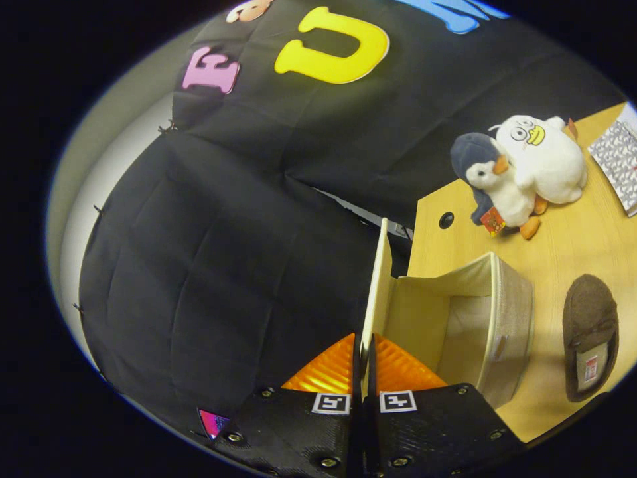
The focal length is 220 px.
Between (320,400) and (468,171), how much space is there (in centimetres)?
34.1

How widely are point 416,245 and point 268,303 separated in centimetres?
62.2

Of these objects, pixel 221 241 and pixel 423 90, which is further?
pixel 221 241

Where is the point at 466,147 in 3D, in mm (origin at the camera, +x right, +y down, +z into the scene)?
(202, -156, 232)

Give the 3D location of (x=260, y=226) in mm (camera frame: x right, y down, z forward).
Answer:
(-249, -60, 904)

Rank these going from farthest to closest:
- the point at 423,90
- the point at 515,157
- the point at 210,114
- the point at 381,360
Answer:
the point at 210,114 → the point at 423,90 → the point at 515,157 → the point at 381,360

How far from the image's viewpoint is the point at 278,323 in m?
0.825

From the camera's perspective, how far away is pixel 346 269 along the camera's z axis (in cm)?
94.9

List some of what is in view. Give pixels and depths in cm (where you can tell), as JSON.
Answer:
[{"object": "light wooden table", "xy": [569, 245]}, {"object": "storage box", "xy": [504, 319], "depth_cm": 15.2}, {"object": "grey-and-white penguin", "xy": [494, 183], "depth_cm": 23.5}, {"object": "patterned booklet", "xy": [630, 166]}, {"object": "white duck", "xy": [544, 160]}]

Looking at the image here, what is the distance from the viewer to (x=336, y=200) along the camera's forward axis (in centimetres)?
106.8

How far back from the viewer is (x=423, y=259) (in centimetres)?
58.2

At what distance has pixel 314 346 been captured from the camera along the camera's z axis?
2.734 ft

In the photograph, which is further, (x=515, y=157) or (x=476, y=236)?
(x=476, y=236)

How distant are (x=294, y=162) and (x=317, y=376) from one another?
935 mm

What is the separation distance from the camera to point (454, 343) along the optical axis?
323 mm

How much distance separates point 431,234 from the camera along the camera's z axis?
1.953 feet

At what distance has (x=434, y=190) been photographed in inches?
28.17

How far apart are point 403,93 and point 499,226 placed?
481 mm
